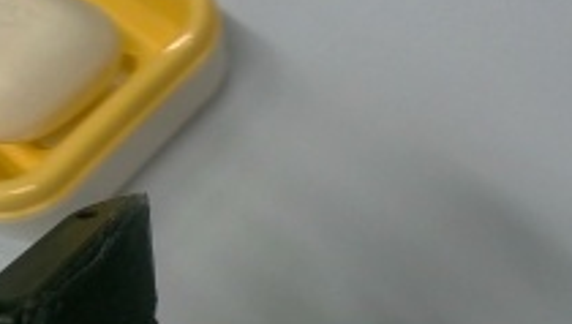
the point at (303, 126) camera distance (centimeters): 20.4
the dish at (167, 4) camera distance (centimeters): 19.2
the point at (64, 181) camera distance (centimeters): 15.9
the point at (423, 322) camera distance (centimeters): 17.4
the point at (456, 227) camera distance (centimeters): 18.7
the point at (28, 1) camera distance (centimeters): 17.5
